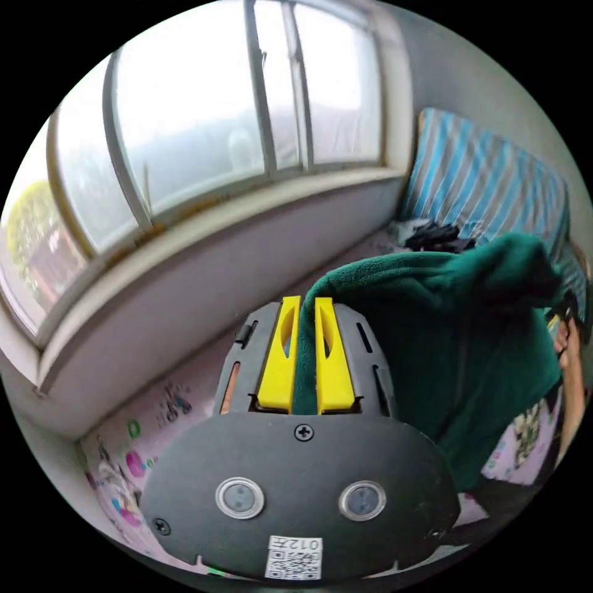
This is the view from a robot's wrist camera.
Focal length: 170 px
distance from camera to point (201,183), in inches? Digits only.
22
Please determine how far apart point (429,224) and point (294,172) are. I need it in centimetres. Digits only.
90
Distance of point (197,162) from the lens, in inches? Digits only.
19
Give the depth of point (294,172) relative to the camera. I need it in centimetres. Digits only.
74
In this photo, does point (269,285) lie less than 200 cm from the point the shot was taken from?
yes
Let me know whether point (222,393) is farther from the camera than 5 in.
no
